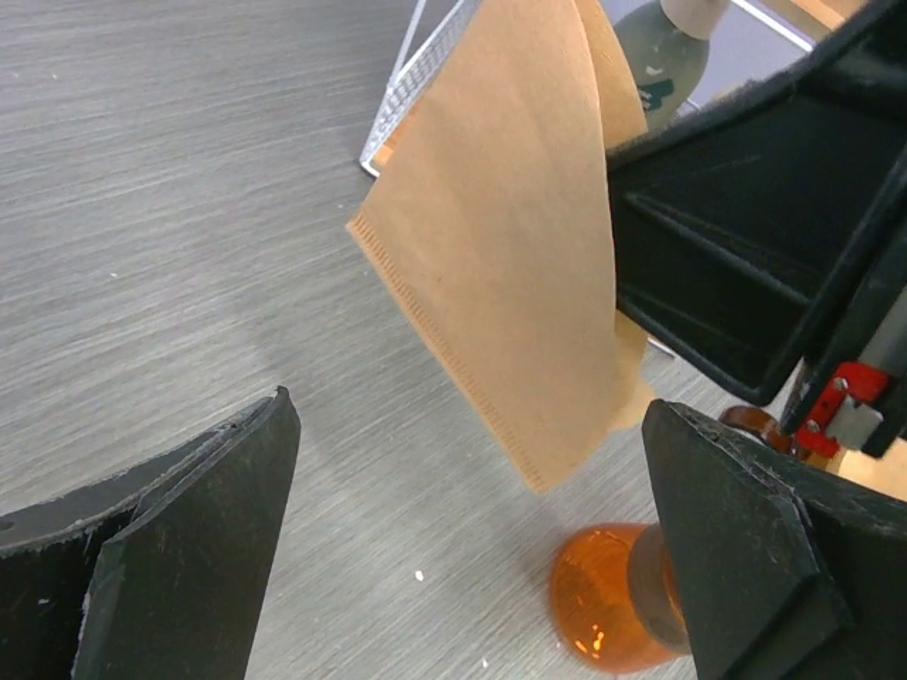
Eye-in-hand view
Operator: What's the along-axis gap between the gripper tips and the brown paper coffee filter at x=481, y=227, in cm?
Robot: 4.6 cm ahead.
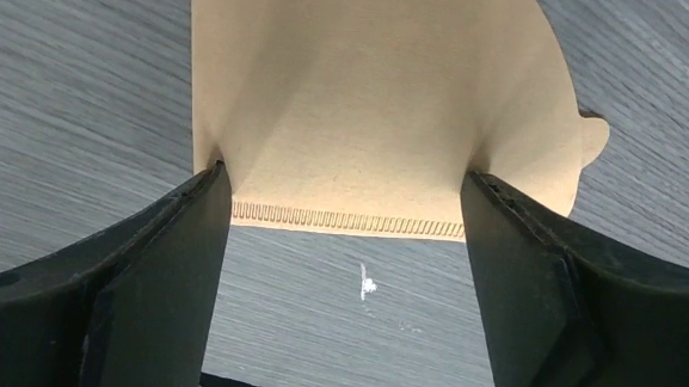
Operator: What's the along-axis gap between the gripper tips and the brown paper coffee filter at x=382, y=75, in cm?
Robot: 0.7 cm ahead.
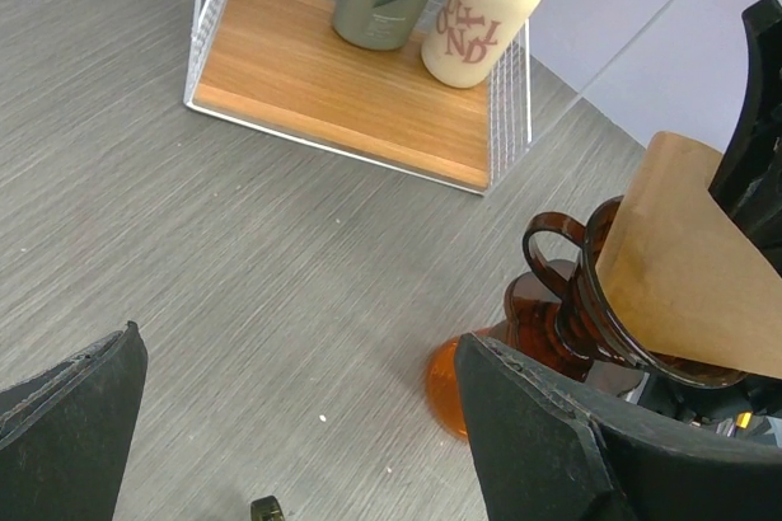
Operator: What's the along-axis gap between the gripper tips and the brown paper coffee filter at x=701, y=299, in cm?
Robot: 6.7 cm ahead.
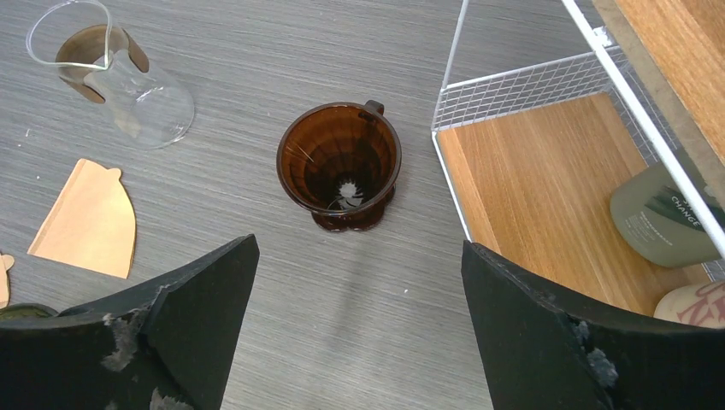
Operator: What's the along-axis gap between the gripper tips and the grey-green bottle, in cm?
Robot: 9.4 cm ahead.
